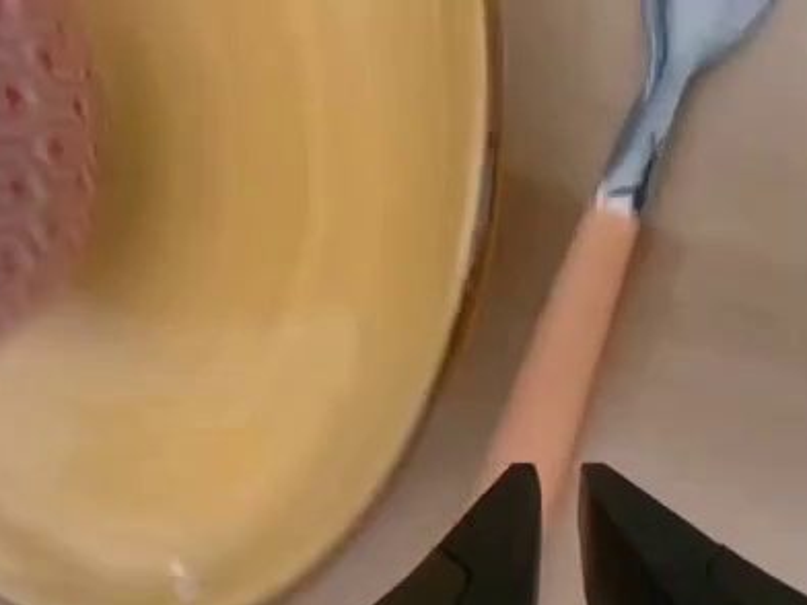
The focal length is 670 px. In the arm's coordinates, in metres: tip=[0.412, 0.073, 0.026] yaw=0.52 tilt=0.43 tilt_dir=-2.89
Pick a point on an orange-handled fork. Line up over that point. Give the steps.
Orange-handled fork: at (569, 338)
Going straight down, the gripper lands at: (620, 428)
Offset right in the picture ≈ -0.010 m
Offset up in the picture ≈ 0.018 m
Picture right, in the arm's axes = (cos(yaw), sin(yaw)) = (cos(0.52), sin(0.52)) = (0.868, 0.497)
Picture up, in the arm's axes = (-sin(yaw), cos(yaw)) = (-0.497, 0.868)
Move = offset right × picture right + offset up × picture up = -0.010 × (0.868, 0.497) + 0.018 × (-0.497, 0.868) = (-0.018, 0.011) m
Goal = tip + move = (0.412, 0.073) + (-0.018, 0.011) = (0.394, 0.084) m
Length of the move = √((-0.018)² + 0.011²) = 0.021 m
Already lined up (within 0.02 m)? 0.021 ≥ 0.02, so no
